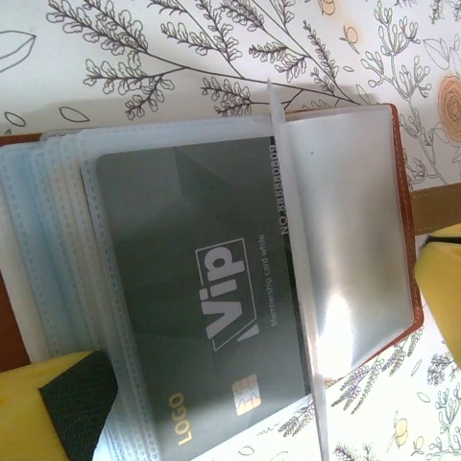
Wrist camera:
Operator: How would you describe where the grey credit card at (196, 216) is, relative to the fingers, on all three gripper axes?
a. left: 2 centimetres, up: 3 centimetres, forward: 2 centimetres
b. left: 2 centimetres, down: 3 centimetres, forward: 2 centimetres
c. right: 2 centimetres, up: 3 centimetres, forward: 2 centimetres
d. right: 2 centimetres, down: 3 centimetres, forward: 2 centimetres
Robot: a
